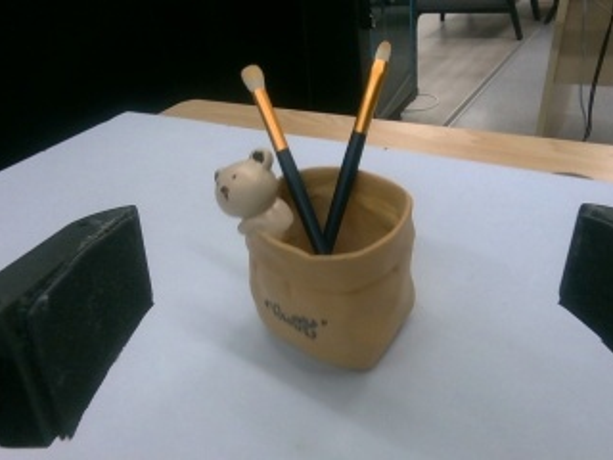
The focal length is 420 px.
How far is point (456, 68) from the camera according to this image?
2577 millimetres

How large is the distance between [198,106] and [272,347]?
0.494 metres

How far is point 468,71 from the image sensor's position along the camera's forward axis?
248.0cm

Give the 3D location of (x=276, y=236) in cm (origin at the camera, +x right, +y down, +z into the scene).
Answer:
(-1.3, 0.3, 18.0)

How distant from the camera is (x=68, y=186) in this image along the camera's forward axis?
429 mm

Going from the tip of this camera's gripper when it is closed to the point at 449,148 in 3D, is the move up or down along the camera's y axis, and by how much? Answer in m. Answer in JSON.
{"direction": "up", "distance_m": 0.087}

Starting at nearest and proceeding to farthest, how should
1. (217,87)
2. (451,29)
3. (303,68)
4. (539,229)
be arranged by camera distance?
(539,229) → (303,68) → (217,87) → (451,29)

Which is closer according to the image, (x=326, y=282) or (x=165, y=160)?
(x=326, y=282)

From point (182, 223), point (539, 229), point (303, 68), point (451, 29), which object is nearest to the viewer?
point (539, 229)

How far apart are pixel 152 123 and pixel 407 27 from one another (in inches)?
64.44

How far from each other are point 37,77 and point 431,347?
4.015ft

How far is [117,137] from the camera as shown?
1.697 ft

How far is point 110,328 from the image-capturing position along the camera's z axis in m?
0.077

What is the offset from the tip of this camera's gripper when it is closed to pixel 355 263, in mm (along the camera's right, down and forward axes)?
(5, 7, 50)

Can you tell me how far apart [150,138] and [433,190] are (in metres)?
0.343

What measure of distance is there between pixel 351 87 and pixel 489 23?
8.247ft

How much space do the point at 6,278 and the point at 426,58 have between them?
3.123 m

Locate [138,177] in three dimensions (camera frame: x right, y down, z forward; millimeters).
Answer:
(-167, -53, 423)

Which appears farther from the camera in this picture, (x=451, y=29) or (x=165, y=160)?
(x=451, y=29)

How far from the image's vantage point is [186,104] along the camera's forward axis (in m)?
0.650

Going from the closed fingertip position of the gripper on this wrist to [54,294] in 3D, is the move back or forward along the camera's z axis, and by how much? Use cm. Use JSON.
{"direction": "back", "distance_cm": 4.9}

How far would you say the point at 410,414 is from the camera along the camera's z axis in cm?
18.3

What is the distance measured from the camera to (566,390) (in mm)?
179

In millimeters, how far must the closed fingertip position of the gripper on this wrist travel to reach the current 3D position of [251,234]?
81

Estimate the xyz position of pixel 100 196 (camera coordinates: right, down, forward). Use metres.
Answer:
(-0.194, -0.032, 0.401)

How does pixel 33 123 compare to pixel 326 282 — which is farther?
pixel 33 123

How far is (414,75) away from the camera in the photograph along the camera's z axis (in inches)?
81.19
